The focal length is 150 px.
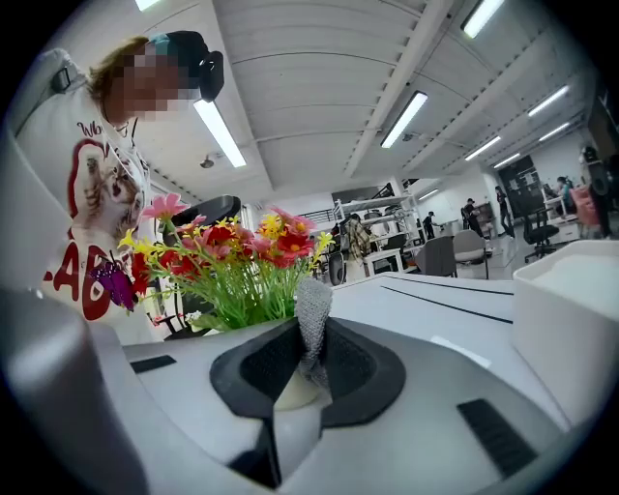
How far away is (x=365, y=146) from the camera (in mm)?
2422

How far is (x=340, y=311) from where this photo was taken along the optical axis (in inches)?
11.93

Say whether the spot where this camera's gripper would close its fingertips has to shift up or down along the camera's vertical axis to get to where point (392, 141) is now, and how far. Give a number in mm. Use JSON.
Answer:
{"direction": "up", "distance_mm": 1889}

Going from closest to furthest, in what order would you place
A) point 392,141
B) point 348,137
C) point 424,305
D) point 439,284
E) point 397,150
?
1. point 424,305
2. point 439,284
3. point 392,141
4. point 348,137
5. point 397,150

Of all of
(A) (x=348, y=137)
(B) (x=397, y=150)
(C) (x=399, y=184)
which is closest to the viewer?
(A) (x=348, y=137)

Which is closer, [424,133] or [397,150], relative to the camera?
[424,133]

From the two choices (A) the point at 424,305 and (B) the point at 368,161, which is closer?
(A) the point at 424,305

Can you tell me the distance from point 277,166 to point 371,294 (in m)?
3.18

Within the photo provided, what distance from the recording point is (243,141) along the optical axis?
6.139ft

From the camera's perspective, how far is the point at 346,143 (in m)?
2.52

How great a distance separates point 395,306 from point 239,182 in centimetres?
359.7

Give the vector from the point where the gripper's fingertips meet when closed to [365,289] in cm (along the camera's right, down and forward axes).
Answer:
(16.9, 8.0, 31.5)

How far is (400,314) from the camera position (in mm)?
214

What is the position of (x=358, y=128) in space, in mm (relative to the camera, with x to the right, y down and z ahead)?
(824, -2107, 2122)

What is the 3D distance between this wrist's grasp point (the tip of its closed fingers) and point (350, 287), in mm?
418

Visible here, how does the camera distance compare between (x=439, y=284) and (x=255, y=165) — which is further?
(x=255, y=165)

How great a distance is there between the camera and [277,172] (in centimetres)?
300.6

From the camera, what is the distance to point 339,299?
393 millimetres

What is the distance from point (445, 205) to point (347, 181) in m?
3.42

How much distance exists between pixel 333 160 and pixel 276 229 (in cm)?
353.1

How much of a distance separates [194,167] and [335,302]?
10.356 ft

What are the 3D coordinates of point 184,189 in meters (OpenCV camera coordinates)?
(-2.747, -1.228, 2.424)

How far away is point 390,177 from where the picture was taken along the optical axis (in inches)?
144.65

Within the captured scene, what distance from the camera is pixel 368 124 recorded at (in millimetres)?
2018

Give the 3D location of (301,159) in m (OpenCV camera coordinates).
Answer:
(-0.224, -1.804, 2.757)

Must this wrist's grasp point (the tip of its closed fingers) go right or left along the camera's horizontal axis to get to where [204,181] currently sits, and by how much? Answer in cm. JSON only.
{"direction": "left", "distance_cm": 223.1}

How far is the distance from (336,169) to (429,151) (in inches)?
97.03
